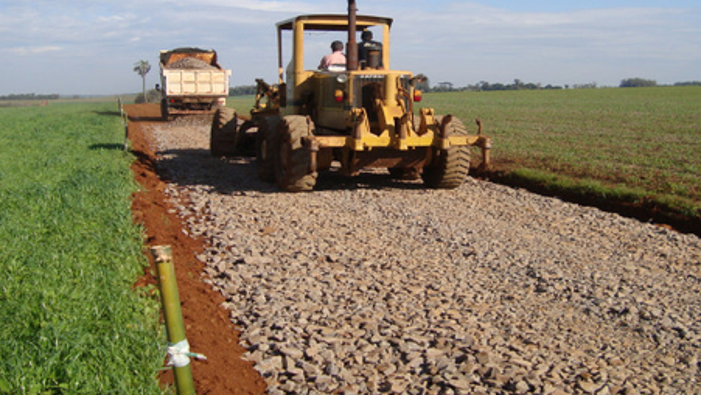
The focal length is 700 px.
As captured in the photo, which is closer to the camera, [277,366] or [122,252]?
[277,366]

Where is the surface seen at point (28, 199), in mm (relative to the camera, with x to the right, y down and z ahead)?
(-3651, 20, 8133)

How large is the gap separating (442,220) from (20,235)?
4.70m

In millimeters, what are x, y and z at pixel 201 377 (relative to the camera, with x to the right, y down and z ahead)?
(-858, 1033, 4136)

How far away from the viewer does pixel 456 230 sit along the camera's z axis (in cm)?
808

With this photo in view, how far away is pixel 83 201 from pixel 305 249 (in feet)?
8.82

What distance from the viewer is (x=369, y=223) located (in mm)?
8530

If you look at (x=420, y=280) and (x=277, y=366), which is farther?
(x=420, y=280)

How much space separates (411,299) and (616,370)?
5.93ft

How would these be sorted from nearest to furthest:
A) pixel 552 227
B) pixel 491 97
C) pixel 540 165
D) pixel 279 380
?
pixel 279 380
pixel 552 227
pixel 540 165
pixel 491 97

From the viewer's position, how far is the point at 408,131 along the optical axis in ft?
33.4

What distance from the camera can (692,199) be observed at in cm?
941

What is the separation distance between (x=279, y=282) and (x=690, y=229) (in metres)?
5.35

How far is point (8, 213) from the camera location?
23.5 feet

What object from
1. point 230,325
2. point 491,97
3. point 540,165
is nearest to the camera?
point 230,325

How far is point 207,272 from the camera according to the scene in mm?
6610

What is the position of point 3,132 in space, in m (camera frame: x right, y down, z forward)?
(-10.62, -2.00, 21.90)

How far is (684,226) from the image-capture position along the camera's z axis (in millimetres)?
8623

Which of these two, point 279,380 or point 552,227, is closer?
point 279,380

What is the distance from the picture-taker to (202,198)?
10.3 m

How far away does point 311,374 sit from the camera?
14.6 ft

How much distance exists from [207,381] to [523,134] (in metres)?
17.5

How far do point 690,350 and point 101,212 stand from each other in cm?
571
